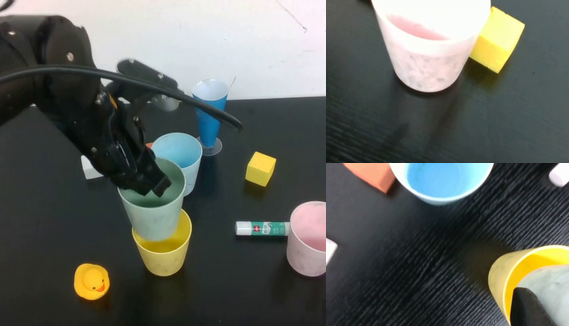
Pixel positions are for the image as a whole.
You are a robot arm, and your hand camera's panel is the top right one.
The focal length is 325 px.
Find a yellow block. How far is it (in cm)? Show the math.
Pixel: (497, 39)
Opposite edges: (484, 65), (509, 15)
Span in pixels = sqrt((509 - 484)**2 + (65 - 15)**2) = 56 px
Physical span ~ 5.3 cm
Depth = focal length * physical span / span in pixels = 325 * 5.3 / 56 = 30.8 cm
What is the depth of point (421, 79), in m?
0.270
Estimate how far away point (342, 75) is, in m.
0.285
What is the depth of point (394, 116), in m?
0.279
